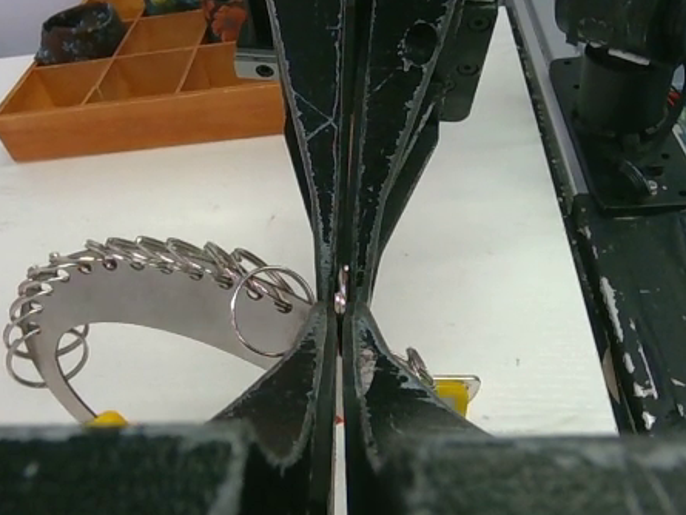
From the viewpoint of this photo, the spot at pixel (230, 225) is 44.6 centimeters away.
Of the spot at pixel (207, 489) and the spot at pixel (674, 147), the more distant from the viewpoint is the spot at pixel (674, 147).
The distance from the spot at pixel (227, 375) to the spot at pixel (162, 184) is 20.6 centimeters.
